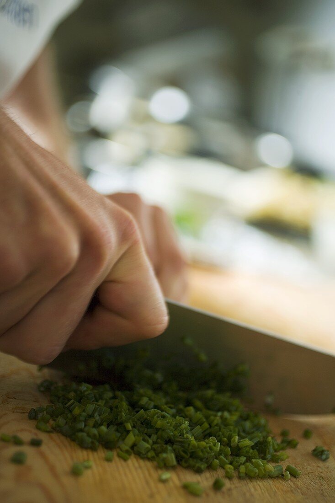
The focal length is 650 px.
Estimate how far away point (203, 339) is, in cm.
42.9
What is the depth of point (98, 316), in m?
0.358
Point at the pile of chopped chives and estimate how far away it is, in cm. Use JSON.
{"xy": [167, 417], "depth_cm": 34.9}
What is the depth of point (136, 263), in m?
0.345
